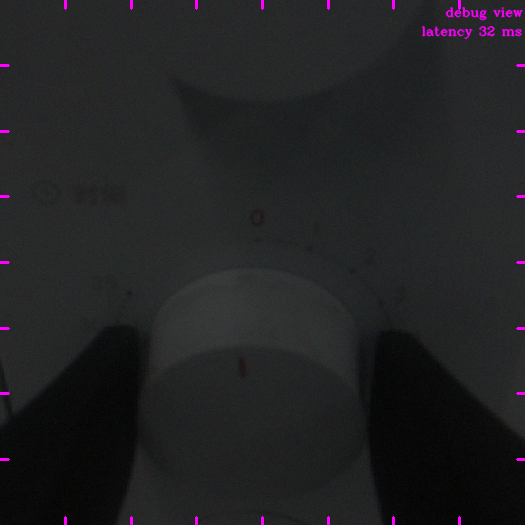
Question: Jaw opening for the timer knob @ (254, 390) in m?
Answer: 0.033

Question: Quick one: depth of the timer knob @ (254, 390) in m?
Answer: 0.104

